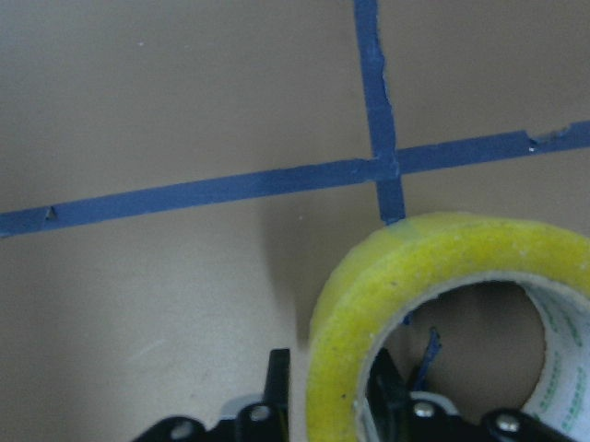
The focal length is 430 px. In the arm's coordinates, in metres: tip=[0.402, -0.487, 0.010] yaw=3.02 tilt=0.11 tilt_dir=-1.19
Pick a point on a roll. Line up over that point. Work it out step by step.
Roll: at (422, 257)
Going straight down, the gripper lands at: (328, 376)
Error right in the image ≈ 0.026 m
Error up in the image ≈ 0.049 m
Image right, in the arm's axes = (cos(yaw), sin(yaw)) = (cos(3.02), sin(3.02)) = (-0.993, 0.121)
Image up, in the arm's axes = (-sin(yaw), cos(yaw)) = (-0.121, -0.993)
Move = error right × image right + error up × image up = 0.026 × (-0.993, 0.121) + 0.049 × (-0.121, -0.993) = (-0.032, -0.046) m
Target = tip + move = (0.402, -0.487) + (-0.032, -0.046) = (0.370, -0.533) m
Distance to move = √((-0.032)² + (-0.046)²) = 0.056 m
Lined up to begin with (within 0.02 m)? 0.056 ≥ 0.02, so no
